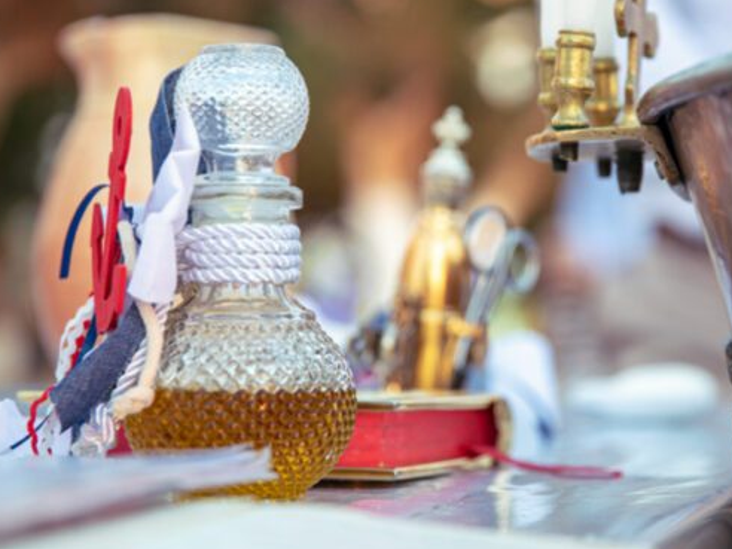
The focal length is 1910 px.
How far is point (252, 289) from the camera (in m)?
0.777
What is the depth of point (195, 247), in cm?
77.3
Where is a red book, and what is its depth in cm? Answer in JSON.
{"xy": [421, 435], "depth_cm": 91.2}
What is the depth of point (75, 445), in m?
0.752
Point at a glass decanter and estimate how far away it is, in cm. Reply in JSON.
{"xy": [246, 308], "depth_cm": 77.5}
